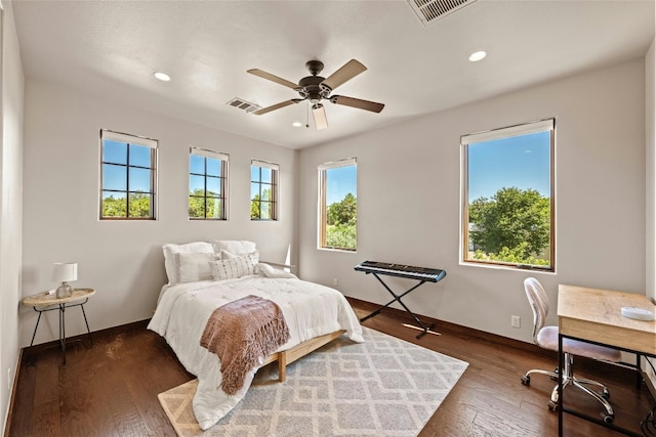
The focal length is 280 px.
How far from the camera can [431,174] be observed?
3.70m

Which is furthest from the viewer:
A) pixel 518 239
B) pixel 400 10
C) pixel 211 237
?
pixel 211 237

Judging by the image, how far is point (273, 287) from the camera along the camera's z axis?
10.2 feet

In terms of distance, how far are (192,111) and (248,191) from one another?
1483 millimetres

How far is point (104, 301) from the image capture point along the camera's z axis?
324 cm

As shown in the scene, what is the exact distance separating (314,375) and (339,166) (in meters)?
3.28

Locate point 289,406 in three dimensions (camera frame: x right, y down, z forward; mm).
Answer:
(-277, 1359, 2033)

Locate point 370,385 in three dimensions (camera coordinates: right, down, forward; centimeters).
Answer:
(35, 136, 230)

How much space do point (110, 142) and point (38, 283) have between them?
1687 millimetres

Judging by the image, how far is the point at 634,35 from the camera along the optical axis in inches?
83.1

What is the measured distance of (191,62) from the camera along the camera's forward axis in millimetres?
2465

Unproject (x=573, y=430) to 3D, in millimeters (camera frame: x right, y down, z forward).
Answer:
(1591, 1375, 1829)

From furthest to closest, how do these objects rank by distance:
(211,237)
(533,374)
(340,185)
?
(340,185), (211,237), (533,374)

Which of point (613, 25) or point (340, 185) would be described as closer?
point (613, 25)

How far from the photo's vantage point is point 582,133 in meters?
2.66

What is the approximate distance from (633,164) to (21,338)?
5813 mm

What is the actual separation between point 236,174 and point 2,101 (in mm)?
2960

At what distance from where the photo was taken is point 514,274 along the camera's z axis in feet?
9.90

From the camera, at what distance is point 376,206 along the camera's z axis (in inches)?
169

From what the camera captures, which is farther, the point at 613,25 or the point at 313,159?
the point at 313,159

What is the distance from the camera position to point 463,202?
3.47 meters

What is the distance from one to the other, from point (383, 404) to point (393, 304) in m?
2.07

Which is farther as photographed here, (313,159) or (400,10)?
(313,159)
